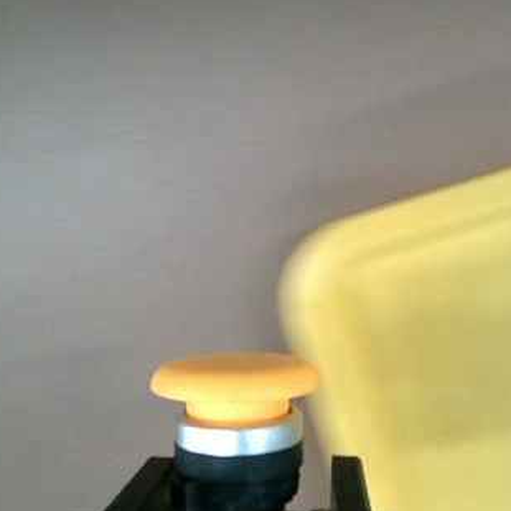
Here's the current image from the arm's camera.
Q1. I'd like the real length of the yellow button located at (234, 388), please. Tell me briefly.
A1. In real life, the yellow button located at (234, 388) is about 3.7 cm long.

